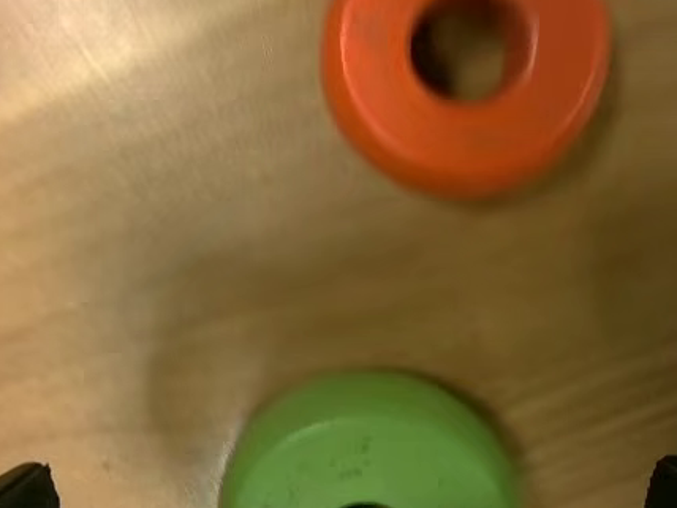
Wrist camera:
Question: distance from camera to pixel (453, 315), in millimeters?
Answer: About 113 mm from the camera.

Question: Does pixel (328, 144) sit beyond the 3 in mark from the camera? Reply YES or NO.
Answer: YES

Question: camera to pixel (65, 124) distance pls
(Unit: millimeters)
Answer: Estimated at 111 mm.

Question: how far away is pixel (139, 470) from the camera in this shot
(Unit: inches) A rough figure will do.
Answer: I'd say 5 in.

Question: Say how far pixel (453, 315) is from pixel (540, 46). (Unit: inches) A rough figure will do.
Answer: That's roughly 2 in.

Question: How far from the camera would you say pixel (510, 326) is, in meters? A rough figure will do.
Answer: Close to 0.11 m.

